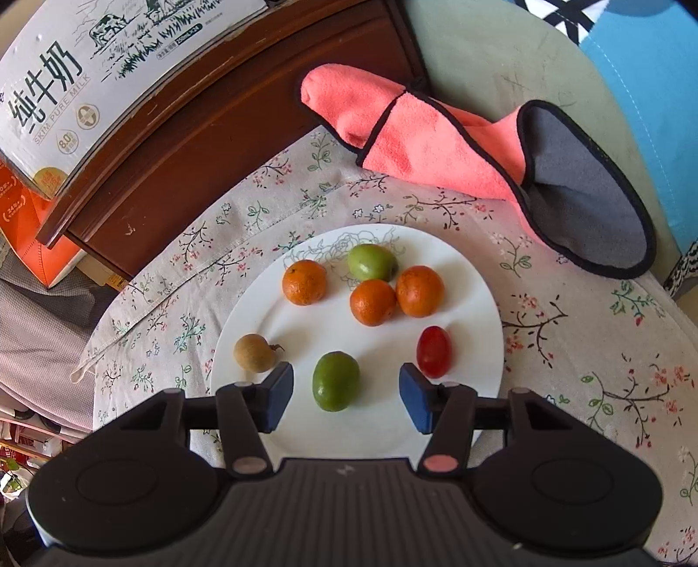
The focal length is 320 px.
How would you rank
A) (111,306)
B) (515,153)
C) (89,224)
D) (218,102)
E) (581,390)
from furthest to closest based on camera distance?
(111,306) > (89,224) > (218,102) > (515,153) > (581,390)

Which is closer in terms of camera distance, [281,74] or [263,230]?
[281,74]

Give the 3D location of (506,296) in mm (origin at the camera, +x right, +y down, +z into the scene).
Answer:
(103, 2, 190)

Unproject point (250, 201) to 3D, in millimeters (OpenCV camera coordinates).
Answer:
(-96, -94, 313)

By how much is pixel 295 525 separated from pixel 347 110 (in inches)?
12.38

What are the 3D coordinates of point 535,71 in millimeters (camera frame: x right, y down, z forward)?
(135, -158, 160)

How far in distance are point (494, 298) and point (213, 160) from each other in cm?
29.2

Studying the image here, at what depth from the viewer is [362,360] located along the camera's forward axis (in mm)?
204

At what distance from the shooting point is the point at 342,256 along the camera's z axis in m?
0.249

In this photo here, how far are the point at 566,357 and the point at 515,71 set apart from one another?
8.24 inches

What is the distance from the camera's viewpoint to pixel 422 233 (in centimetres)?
22.5

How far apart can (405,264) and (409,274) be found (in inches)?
1.31

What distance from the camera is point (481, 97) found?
249 millimetres

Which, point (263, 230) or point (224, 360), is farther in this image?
point (263, 230)

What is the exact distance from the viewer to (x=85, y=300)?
46.8 cm

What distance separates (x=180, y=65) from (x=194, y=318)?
270 millimetres

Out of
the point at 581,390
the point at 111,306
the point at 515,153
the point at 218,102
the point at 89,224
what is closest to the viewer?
the point at 581,390

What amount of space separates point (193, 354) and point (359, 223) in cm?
19.1

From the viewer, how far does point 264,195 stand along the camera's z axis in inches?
12.22

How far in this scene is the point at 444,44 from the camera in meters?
0.238

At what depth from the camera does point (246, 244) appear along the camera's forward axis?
32.7cm

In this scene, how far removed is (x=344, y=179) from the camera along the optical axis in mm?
312

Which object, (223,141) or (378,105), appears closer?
(378,105)
